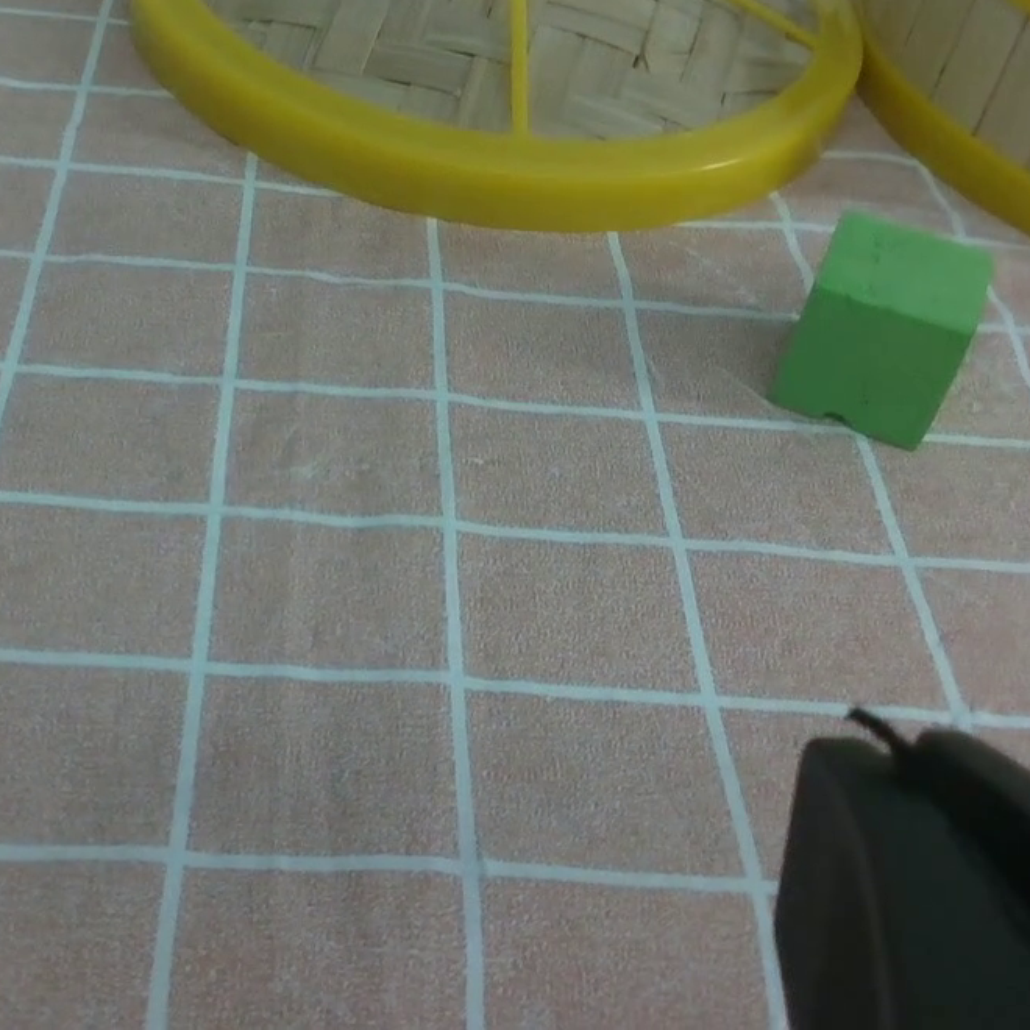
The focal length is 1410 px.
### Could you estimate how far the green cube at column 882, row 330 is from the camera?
0.31 metres

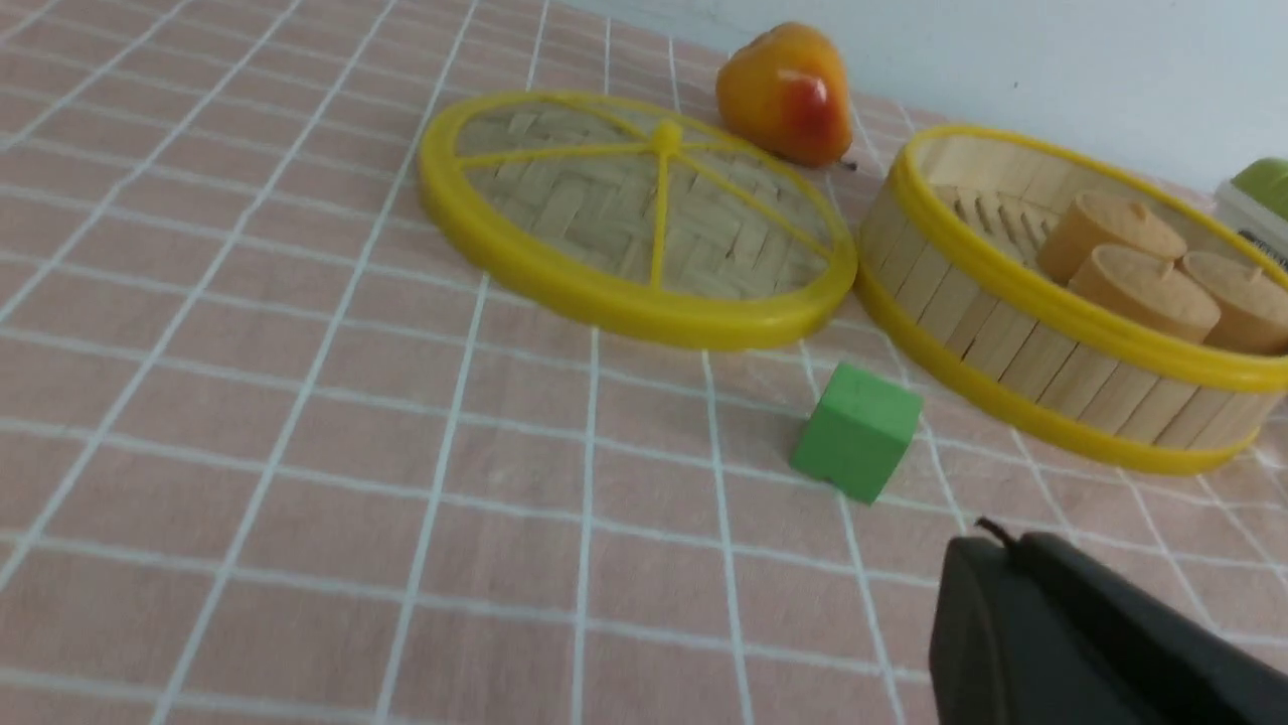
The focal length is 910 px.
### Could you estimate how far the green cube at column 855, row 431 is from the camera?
0.33 metres

